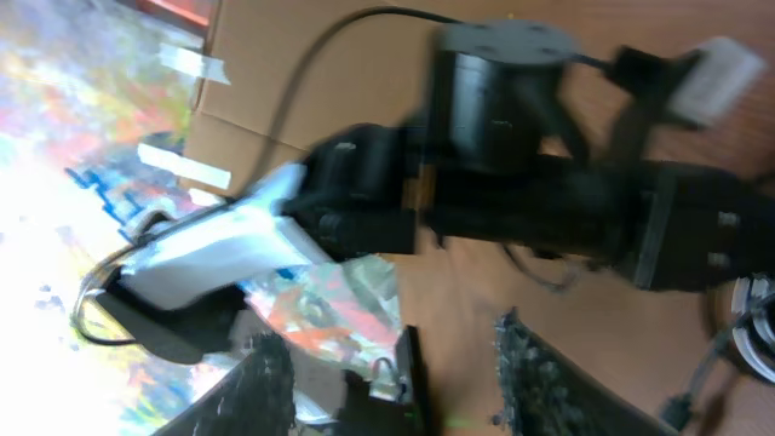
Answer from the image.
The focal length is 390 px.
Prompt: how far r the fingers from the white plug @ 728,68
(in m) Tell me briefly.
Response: About 0.223 m straight-line.

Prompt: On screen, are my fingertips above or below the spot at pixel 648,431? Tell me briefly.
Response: In the photo, the fingertips are above the spot at pixel 648,431.

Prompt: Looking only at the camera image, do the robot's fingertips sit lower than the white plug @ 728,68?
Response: Yes.

